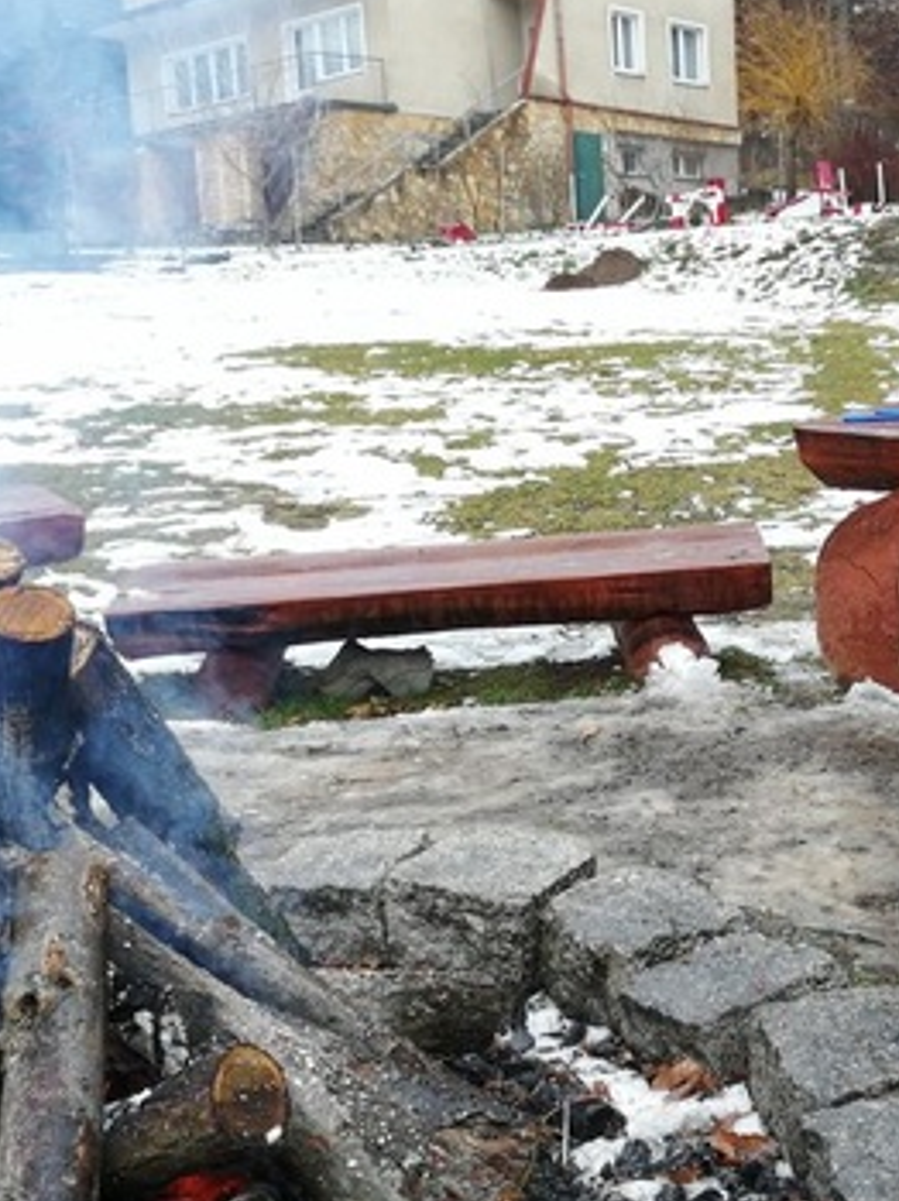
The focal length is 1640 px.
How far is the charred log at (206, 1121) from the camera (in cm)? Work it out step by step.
Endpoints: (101, 1147), (289, 1091)
True size ~ 25.4 cm
Apparent size = sqrt((289 - 101)**2 + (1147 - 1091)**2) = 196 px
Depth = focal length * true size / apparent size = 1640 * 25.4 / 196 = 212.5 cm
